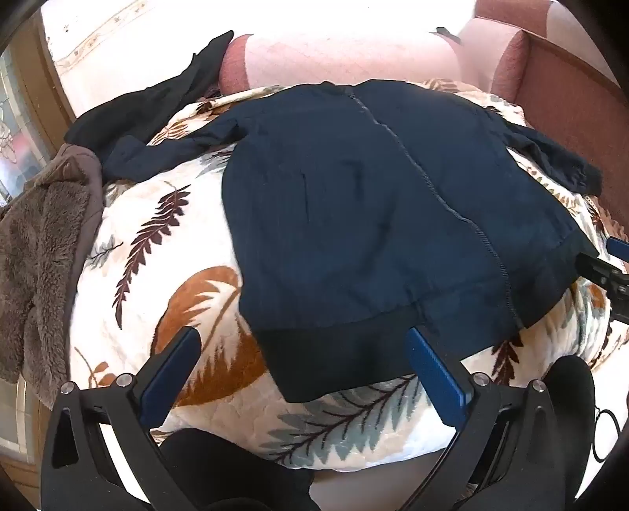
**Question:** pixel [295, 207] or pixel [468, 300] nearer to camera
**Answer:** pixel [468, 300]

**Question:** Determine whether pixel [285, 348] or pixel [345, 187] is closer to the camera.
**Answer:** pixel [285, 348]

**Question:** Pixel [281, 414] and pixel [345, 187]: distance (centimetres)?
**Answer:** 21.6 cm

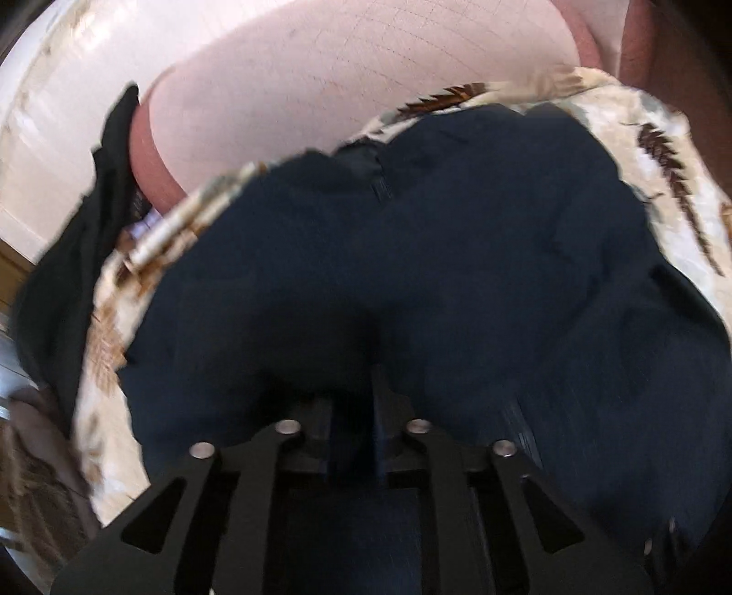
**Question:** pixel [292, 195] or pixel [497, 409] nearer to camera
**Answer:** pixel [497, 409]

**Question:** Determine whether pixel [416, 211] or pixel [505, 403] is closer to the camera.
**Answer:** pixel [505, 403]

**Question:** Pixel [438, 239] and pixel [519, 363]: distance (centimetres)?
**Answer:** 8.7 cm

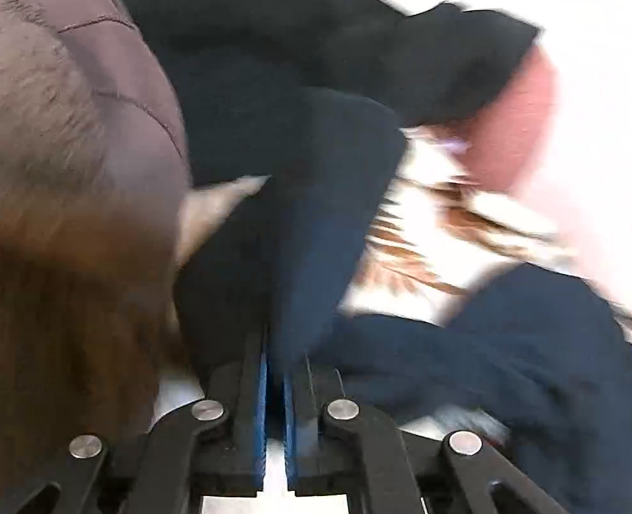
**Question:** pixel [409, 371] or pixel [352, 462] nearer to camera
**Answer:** pixel [352, 462]

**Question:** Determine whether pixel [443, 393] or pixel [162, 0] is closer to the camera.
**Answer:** pixel [443, 393]

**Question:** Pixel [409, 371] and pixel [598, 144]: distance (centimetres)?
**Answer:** 42.7 cm

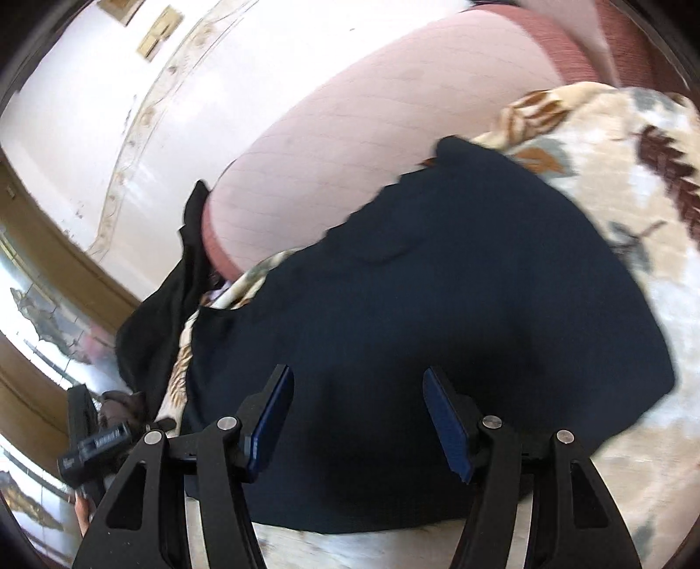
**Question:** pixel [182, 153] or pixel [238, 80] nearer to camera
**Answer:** pixel [238, 80]

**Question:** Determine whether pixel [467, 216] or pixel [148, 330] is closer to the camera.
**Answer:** pixel [467, 216]

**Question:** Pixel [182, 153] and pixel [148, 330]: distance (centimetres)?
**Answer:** 46.8 cm

